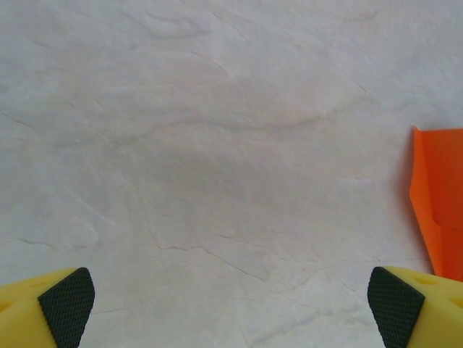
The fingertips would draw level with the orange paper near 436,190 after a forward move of 18.4 cm.
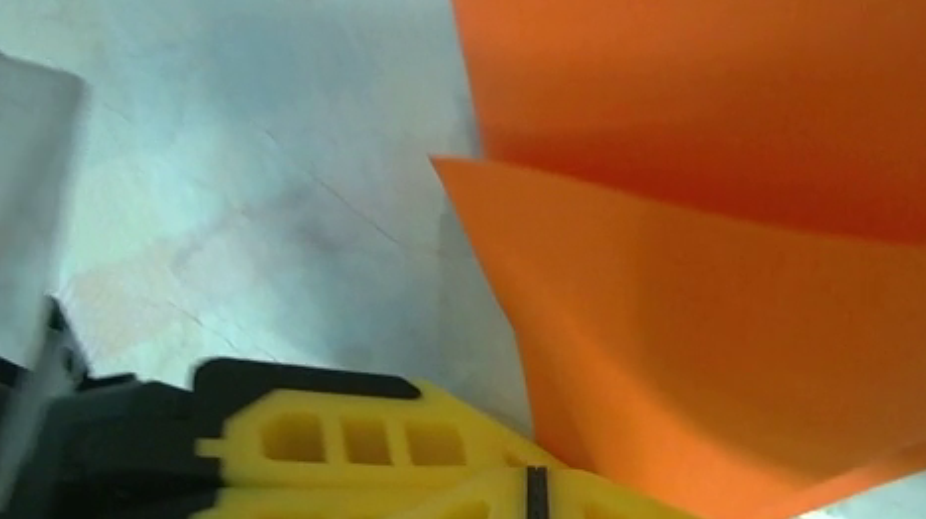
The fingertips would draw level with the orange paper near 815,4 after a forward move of 1.3 cm.
